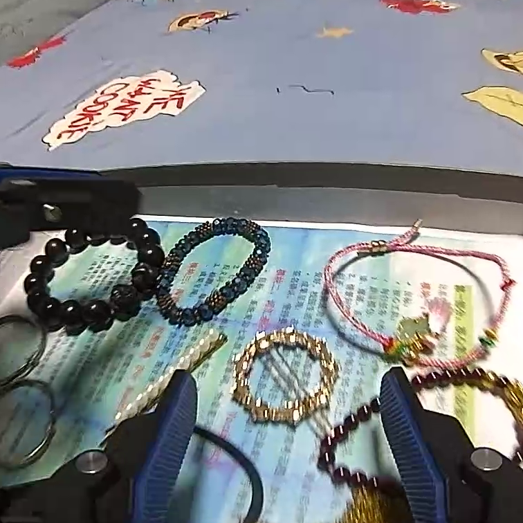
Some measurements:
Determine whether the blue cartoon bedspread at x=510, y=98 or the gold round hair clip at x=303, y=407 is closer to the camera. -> The gold round hair clip
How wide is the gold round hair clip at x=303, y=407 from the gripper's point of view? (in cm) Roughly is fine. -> 4 cm
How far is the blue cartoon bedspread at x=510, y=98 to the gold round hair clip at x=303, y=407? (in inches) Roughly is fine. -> 12 in
